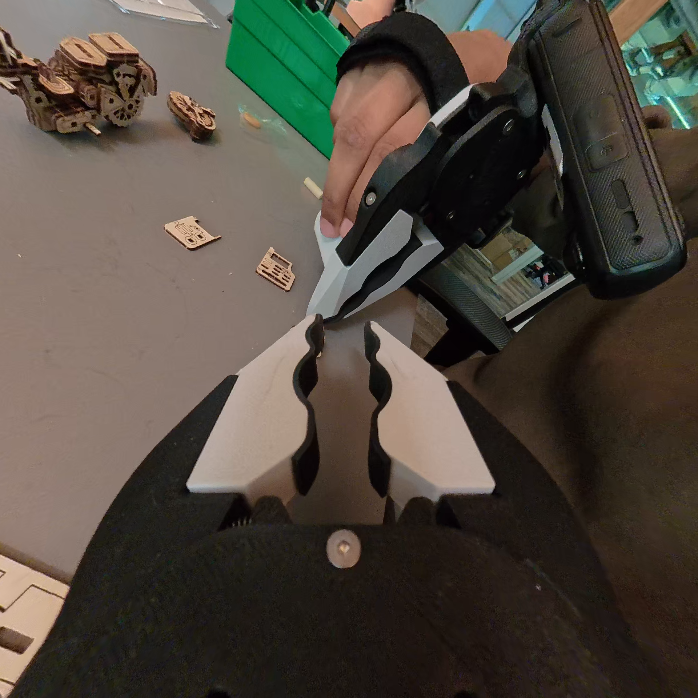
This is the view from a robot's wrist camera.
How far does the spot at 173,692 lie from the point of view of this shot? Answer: 0.037 meters
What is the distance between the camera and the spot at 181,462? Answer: 0.068 meters
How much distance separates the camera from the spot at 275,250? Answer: 0.250 meters
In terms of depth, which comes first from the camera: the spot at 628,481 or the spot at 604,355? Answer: the spot at 628,481
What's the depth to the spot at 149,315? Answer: 0.157 meters
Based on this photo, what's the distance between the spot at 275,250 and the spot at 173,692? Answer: 0.251 meters
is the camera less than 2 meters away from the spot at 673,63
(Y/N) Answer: N
